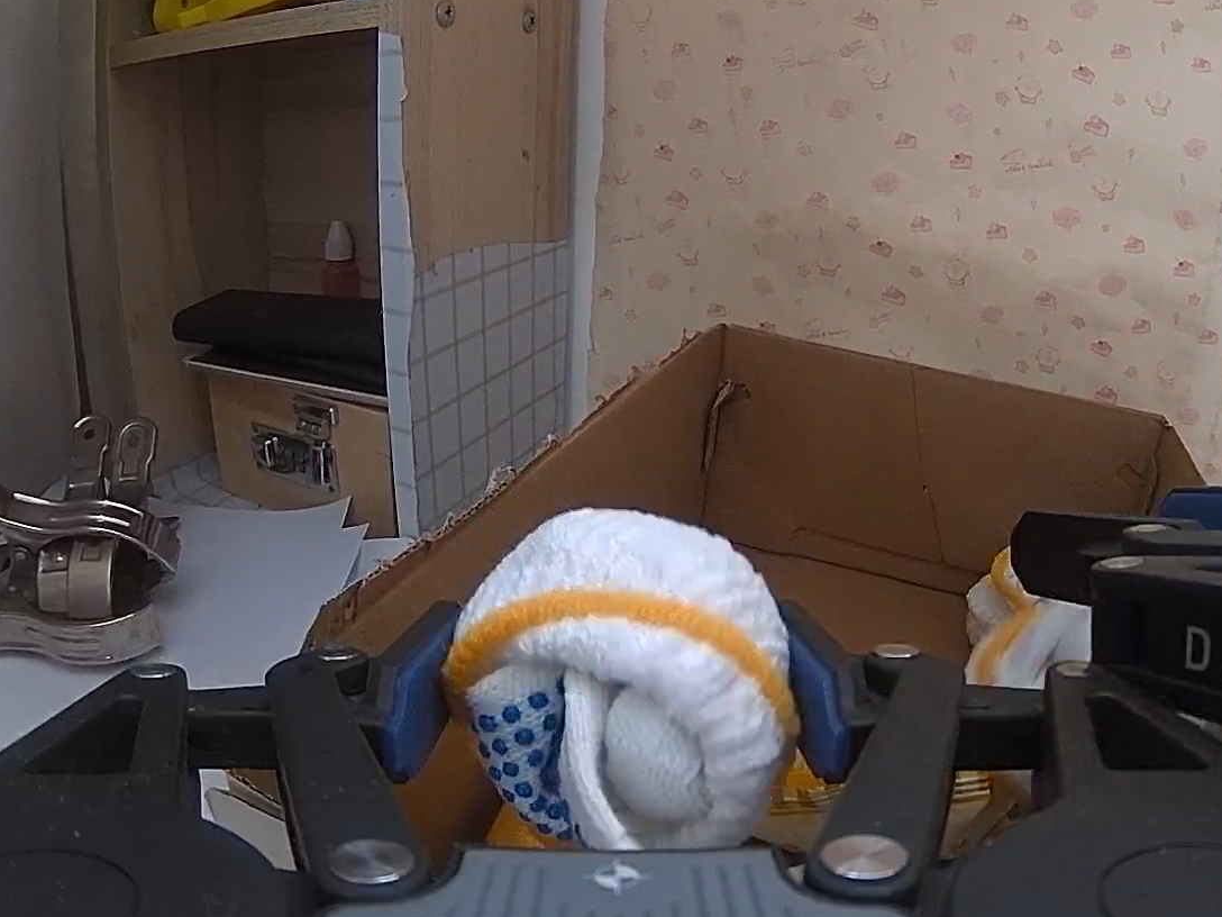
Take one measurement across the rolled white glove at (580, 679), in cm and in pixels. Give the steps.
True size: about 4.9 cm
Edge pixels: (446, 679), (790, 679)
Apparent size = 790 - 446 = 344 px
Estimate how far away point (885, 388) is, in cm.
36.7
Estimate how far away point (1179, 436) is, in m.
0.323
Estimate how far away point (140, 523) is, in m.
0.324
